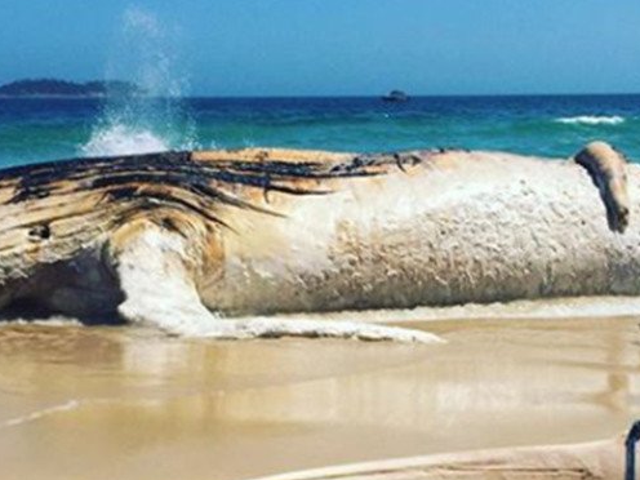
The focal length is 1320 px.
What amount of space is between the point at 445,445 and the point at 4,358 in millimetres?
2477

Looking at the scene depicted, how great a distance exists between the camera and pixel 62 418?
14.7 feet

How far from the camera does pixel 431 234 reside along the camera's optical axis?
7816 millimetres

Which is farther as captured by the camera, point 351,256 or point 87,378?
point 351,256

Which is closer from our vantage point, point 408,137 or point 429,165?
point 429,165

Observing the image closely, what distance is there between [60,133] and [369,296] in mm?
27955

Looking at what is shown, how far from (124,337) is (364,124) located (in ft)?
111

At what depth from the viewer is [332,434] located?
14.0 feet

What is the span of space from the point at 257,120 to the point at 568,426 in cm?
4083

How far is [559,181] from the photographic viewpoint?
8300 mm

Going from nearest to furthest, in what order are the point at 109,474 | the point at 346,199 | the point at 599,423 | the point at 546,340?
the point at 109,474 < the point at 599,423 < the point at 546,340 < the point at 346,199

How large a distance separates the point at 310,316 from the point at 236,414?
2.86 metres

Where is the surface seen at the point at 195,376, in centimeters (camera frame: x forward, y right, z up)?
(530, -50, -54)

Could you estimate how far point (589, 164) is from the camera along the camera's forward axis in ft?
27.9

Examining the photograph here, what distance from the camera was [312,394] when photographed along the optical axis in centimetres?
492

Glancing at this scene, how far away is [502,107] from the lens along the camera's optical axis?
67930mm

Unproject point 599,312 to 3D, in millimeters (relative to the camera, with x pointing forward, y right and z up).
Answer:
(7623, 1625, -424)

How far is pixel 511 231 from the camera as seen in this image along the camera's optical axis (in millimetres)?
7989

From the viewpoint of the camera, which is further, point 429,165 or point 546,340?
point 429,165

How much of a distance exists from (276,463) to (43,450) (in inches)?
28.6

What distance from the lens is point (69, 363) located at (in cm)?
565

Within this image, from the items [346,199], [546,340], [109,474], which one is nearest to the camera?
[109,474]

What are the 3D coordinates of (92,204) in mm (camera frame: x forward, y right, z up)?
(7583, -1290, 201)
